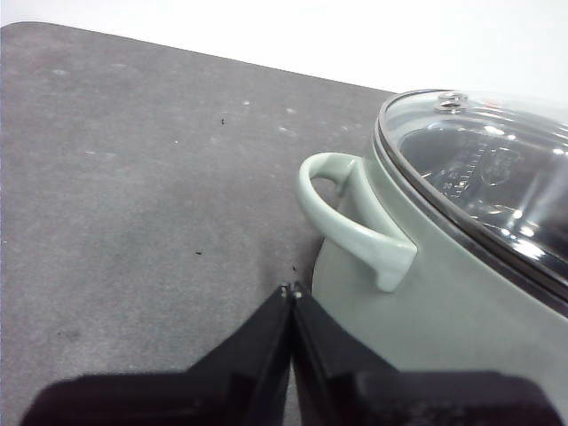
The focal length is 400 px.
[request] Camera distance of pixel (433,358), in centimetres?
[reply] 16.6 centimetres
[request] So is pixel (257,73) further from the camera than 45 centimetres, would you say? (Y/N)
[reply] Y
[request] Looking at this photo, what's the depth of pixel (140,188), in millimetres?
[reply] 355 millimetres
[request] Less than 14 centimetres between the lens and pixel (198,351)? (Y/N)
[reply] N
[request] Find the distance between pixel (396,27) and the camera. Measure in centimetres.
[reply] 72.8 centimetres
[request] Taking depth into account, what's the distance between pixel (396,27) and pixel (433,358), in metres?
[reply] 0.698 metres
